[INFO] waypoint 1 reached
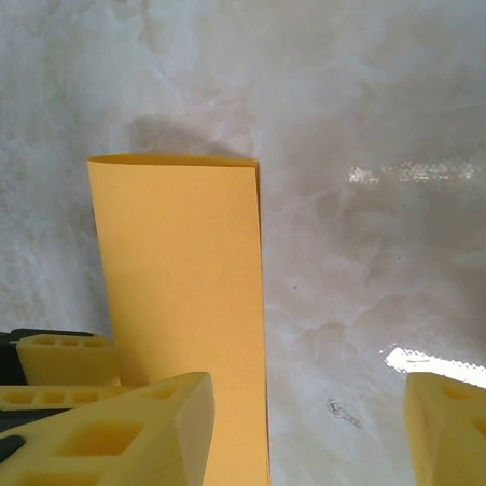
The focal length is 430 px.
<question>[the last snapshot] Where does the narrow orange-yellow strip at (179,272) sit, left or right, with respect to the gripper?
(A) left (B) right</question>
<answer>A</answer>
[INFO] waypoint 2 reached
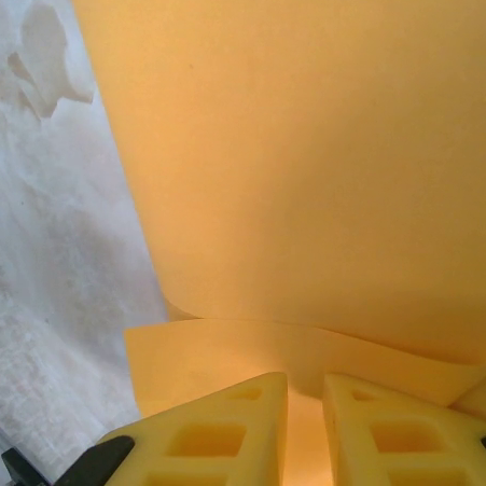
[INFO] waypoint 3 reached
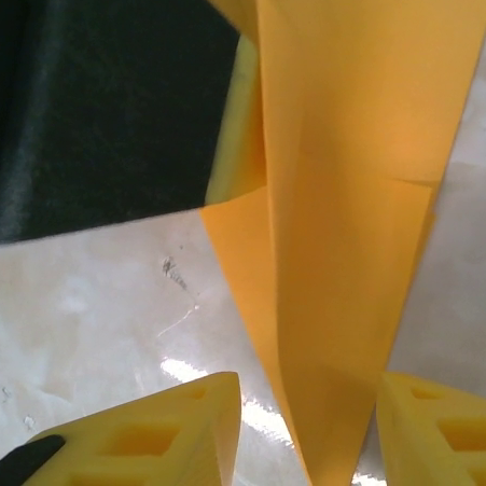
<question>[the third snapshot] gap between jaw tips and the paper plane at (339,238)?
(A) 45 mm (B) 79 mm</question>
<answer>A</answer>
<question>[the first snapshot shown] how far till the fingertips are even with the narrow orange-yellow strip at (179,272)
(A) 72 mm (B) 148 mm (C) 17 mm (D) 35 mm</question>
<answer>A</answer>
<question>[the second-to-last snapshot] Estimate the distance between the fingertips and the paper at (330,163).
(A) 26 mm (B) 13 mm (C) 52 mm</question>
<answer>C</answer>
